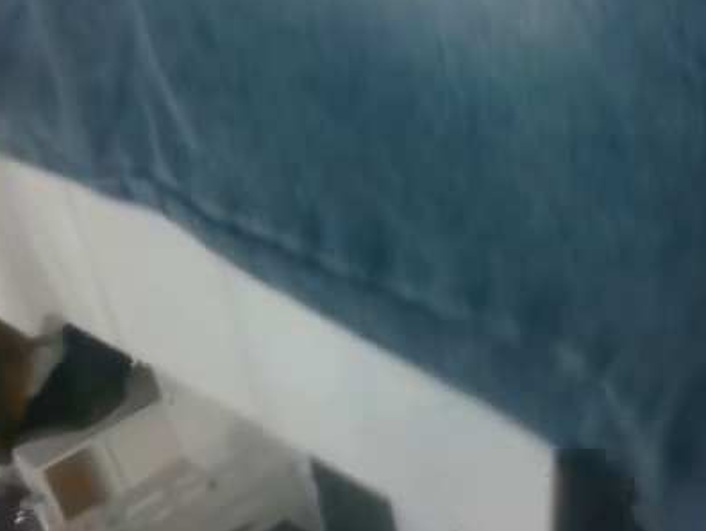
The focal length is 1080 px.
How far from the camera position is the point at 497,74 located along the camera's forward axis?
0.547 feet

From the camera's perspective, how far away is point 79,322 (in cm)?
41.5

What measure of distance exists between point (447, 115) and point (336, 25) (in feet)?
0.096

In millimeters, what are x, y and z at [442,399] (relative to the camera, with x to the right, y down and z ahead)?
(18, 27, 223)

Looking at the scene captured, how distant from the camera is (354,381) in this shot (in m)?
0.251

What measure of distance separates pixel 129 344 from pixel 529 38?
24.6cm

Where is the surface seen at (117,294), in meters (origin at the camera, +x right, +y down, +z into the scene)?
(-0.077, 0.009, 0.364)

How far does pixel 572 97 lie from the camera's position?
0.512 feet

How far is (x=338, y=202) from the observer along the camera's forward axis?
0.714 ft

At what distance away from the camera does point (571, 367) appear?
0.180m

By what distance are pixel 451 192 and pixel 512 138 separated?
0.83 inches

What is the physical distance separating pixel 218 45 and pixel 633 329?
0.111 metres

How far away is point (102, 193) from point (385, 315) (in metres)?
0.132

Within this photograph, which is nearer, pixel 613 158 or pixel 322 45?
pixel 613 158

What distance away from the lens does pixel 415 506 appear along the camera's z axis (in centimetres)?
25.4

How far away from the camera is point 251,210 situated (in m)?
0.248

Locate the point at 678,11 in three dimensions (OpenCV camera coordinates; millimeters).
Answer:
(41, -32, 136)

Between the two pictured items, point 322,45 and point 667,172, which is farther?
point 322,45

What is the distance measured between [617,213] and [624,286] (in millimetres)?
12

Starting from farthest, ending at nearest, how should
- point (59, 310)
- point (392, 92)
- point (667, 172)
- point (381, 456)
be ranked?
point (59, 310)
point (381, 456)
point (392, 92)
point (667, 172)

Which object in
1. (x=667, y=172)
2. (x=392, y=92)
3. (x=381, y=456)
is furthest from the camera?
(x=381, y=456)

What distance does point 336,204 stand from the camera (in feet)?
0.717

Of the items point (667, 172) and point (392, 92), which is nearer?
point (667, 172)
